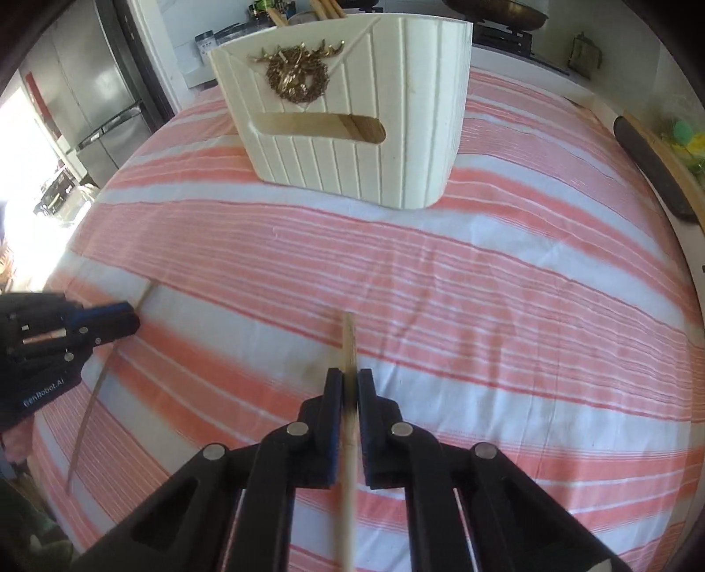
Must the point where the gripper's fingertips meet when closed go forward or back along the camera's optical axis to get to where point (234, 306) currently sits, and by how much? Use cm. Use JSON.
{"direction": "forward", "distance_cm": 2.3}

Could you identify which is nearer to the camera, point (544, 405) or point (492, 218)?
point (544, 405)

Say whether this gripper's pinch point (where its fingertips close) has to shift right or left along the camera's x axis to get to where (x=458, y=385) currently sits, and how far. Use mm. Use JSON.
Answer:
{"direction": "right", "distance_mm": 53}

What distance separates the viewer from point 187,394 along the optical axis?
0.427 ft

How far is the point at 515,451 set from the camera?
10.1cm

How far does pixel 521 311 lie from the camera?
13.1cm

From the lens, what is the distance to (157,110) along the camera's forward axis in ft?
1.618

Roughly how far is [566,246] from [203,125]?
458mm

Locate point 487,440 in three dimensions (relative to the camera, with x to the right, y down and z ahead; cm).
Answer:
(6.7, 6.6, 10.6)

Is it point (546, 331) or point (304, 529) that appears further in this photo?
point (546, 331)

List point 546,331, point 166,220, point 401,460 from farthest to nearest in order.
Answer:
point 166,220 > point 546,331 > point 401,460

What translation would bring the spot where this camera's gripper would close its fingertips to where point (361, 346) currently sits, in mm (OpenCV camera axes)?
(6, -16, 5)

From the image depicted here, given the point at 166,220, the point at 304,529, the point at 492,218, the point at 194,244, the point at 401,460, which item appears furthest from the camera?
the point at 166,220

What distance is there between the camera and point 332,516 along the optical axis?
0.098 m

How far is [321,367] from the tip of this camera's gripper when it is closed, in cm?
1.5

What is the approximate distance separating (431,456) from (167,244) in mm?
231

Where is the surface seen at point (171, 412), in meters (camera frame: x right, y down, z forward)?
(-0.104, 0.064, 0.126)

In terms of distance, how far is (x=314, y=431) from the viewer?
80mm

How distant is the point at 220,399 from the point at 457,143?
0.243 metres

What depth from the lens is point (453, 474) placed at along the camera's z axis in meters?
0.065

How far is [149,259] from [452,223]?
0.779 ft

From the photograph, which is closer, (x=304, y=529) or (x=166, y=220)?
(x=304, y=529)

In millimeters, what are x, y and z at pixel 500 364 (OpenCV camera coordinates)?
(79, 31, 121)

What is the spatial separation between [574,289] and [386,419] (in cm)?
15.1

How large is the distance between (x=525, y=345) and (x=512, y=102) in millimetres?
375

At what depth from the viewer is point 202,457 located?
0.062 m

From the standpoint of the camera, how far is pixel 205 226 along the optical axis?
18.8cm
